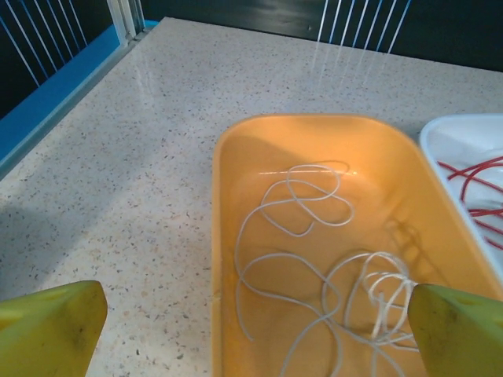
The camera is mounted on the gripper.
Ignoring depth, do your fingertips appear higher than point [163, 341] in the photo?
Yes.

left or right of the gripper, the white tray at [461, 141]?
Right.

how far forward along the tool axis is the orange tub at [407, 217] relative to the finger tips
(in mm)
Around 144 mm.

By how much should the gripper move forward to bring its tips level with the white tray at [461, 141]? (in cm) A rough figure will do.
Around 21 cm.

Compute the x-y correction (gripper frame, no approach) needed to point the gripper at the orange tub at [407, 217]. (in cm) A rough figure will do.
Right by 12 cm / down by 6 cm.

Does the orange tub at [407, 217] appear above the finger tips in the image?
Yes.

